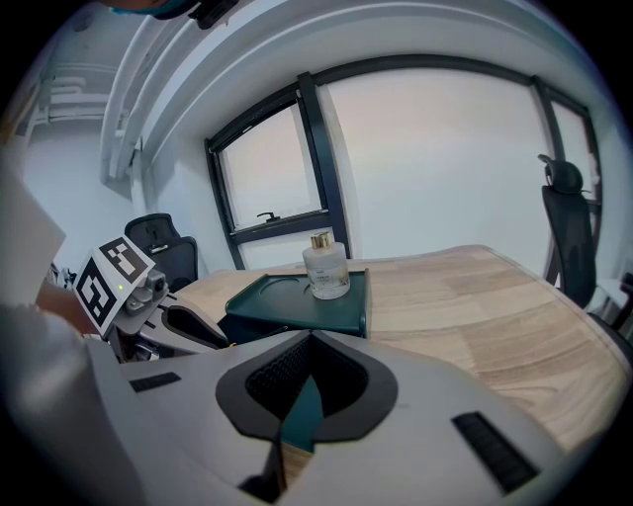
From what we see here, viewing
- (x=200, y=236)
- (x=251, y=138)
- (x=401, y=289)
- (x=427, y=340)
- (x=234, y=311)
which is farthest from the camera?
(x=200, y=236)

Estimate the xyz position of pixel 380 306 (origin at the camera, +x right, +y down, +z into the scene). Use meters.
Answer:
(0.126, 0.102, 0.269)

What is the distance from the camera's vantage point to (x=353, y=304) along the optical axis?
0.195 metres

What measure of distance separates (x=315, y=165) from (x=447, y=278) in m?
0.761

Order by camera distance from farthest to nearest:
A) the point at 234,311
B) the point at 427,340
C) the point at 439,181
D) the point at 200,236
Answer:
the point at 200,236
the point at 439,181
the point at 234,311
the point at 427,340

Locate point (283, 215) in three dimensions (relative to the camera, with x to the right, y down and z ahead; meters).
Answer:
(-0.214, -0.257, 0.963)

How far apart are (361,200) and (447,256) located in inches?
20.94

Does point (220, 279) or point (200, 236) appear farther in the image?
point (200, 236)

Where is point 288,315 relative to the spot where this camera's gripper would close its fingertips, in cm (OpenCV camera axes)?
(-3.2, 3.5, 9.8)

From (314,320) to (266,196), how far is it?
962 millimetres

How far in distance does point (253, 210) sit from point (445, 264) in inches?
43.81

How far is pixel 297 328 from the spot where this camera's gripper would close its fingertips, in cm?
8.7

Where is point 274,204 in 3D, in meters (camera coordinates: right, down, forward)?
(-0.275, -0.338, 0.950)

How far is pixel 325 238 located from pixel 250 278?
47.3 cm

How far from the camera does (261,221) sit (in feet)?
3.379

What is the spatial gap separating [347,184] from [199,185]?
40.97 inches

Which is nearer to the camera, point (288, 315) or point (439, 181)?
point (288, 315)

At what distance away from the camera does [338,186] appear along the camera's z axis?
719 mm

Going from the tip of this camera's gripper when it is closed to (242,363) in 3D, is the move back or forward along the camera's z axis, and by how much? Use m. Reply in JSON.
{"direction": "back", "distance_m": 0.052}

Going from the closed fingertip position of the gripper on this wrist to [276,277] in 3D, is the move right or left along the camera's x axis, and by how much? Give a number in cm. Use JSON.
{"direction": "left", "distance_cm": 8.5}

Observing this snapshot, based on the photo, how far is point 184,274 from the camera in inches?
29.03

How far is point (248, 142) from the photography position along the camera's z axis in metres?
0.837

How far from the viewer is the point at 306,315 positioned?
0.196 m

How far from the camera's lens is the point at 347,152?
28.17 inches

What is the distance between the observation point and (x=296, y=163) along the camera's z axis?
0.812 meters

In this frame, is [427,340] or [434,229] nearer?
[427,340]

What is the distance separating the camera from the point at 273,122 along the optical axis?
74.2 centimetres
